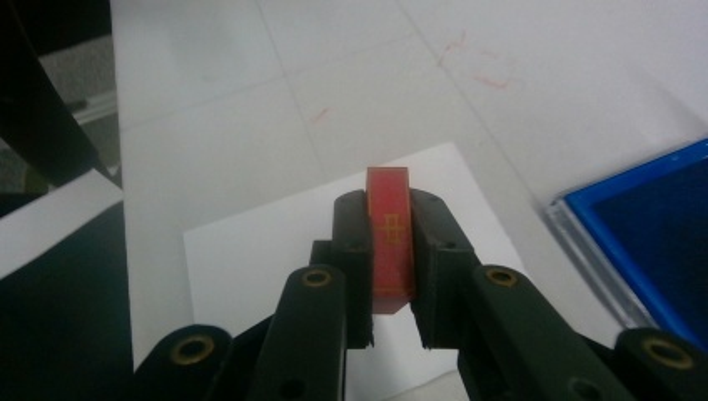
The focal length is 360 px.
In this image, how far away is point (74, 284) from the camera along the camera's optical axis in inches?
7.63

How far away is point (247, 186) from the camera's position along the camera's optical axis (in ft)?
0.636

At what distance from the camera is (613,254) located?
146 mm

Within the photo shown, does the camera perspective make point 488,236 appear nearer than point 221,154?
Yes

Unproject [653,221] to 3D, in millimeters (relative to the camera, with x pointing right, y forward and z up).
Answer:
(126, 151, -9)

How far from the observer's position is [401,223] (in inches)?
3.63

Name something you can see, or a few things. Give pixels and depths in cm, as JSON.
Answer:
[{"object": "small red block", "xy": [389, 243], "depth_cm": 9.0}]

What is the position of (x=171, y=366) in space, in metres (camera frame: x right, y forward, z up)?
(-0.027, 0.053, -0.025)

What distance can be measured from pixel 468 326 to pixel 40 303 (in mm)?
223

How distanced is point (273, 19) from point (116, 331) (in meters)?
0.215

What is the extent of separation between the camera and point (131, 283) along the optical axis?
0.175 metres

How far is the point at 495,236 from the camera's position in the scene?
168mm

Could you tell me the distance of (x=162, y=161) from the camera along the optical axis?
20.6cm

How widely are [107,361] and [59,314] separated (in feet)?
0.144

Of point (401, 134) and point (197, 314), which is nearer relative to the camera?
point (197, 314)

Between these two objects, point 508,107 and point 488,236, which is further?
point 508,107

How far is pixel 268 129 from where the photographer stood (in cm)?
21.1

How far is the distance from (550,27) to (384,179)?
0.669 feet
